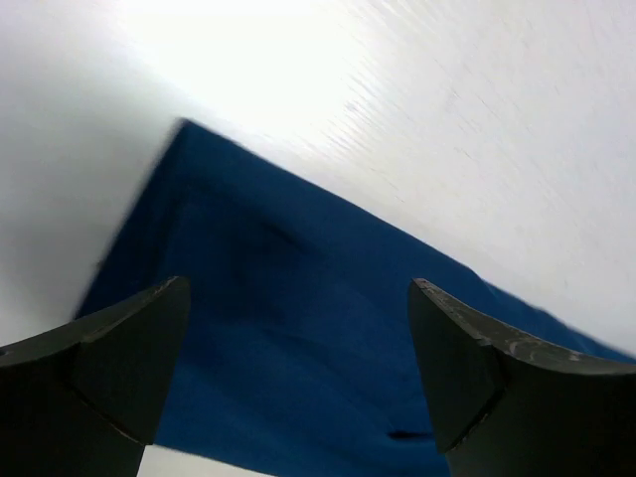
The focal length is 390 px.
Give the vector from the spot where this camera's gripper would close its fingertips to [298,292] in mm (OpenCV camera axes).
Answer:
(-2, 13, 84)

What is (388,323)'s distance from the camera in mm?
269

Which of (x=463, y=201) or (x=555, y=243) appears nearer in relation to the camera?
(x=463, y=201)

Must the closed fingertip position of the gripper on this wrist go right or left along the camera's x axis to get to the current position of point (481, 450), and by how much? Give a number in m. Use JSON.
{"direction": "right", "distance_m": 0.043}

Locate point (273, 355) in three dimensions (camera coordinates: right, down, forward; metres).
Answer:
(-0.023, 0.071, 0.244)

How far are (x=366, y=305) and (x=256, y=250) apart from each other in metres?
0.085

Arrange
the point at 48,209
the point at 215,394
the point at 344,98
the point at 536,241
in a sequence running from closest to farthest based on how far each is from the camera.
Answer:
the point at 48,209 < the point at 344,98 < the point at 215,394 < the point at 536,241

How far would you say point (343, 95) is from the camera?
0.673 feet

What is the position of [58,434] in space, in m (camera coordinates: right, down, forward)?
(-0.049, 0.037, 0.075)

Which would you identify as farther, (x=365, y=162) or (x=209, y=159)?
(x=365, y=162)

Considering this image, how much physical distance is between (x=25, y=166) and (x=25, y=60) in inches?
1.70

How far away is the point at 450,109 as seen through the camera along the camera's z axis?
0.230 metres

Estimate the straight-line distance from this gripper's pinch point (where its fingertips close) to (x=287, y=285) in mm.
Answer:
81

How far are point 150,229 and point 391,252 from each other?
0.143 m

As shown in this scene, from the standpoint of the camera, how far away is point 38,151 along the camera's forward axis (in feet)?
0.550

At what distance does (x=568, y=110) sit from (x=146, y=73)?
264 mm

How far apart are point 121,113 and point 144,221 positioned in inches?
2.00

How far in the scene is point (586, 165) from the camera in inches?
11.30

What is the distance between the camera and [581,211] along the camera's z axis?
30.4 centimetres

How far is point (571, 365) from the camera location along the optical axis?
6.6cm

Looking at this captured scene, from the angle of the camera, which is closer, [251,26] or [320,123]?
[251,26]

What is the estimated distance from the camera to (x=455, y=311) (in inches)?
4.15

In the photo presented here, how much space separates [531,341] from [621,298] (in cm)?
38.0

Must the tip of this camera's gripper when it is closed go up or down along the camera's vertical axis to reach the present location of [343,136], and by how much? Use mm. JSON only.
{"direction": "up", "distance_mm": 74}

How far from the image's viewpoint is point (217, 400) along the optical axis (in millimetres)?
239

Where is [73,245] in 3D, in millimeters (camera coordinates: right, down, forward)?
(-114, 2, 186)

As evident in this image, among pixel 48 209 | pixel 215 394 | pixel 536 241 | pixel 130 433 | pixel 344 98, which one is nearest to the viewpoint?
pixel 130 433
